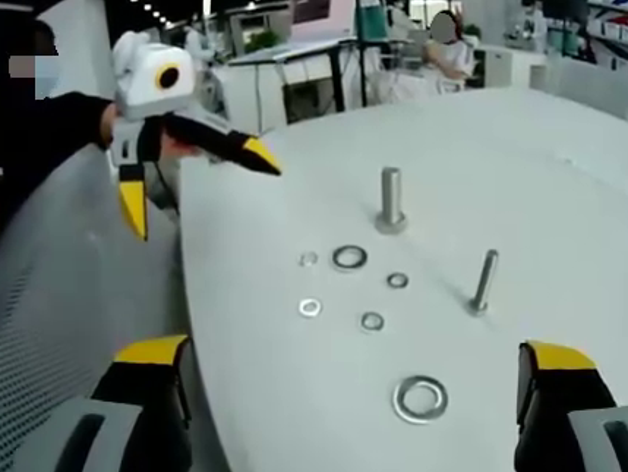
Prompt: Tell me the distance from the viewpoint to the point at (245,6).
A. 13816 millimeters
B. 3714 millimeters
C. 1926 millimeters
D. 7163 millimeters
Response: B.

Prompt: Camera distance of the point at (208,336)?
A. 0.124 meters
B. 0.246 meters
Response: B.

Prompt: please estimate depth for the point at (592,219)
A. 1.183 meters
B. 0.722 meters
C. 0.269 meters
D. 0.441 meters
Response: C.

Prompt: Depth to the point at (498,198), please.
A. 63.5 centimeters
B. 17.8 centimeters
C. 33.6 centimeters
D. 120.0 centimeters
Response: C.

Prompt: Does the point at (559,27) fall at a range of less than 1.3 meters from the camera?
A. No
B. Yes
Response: A.

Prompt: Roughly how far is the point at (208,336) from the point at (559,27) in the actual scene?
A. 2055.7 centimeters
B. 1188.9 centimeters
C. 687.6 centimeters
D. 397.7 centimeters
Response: D.

